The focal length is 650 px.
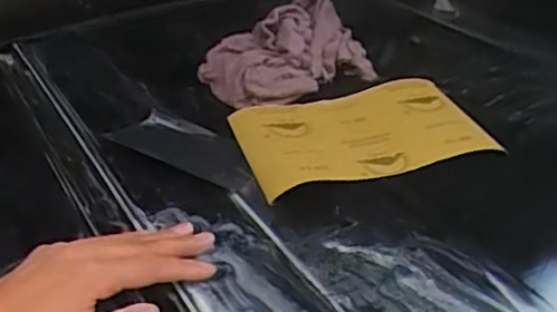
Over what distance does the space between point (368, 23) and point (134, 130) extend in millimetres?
306

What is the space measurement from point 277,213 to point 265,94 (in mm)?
182

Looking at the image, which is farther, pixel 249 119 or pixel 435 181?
pixel 249 119

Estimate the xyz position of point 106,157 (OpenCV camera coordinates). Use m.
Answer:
(-0.158, 0.002, 0.601)

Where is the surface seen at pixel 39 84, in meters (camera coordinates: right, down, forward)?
(-0.280, -0.085, 0.766)

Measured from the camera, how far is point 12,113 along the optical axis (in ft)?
2.399

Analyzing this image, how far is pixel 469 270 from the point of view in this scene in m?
0.456

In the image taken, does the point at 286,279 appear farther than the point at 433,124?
No

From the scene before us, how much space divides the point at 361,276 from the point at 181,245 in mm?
132

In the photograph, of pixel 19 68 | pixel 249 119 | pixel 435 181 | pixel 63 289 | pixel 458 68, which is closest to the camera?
pixel 63 289

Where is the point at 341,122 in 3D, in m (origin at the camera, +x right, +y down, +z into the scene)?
(0.060, -0.033, 0.627)

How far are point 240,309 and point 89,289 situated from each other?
0.326ft

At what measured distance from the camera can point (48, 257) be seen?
1.420 feet

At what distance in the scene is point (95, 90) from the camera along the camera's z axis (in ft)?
2.492

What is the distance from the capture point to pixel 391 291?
0.448 m

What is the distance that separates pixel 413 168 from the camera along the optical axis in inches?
22.31

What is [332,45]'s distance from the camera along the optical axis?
70.1cm

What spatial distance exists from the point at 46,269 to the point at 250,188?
188 mm

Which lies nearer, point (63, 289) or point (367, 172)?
point (63, 289)

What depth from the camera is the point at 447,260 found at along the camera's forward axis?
468mm

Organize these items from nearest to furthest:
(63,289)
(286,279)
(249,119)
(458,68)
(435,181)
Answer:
(63,289) < (286,279) < (435,181) < (249,119) < (458,68)

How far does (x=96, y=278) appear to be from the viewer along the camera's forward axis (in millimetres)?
419

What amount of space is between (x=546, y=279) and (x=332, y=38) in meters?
0.361
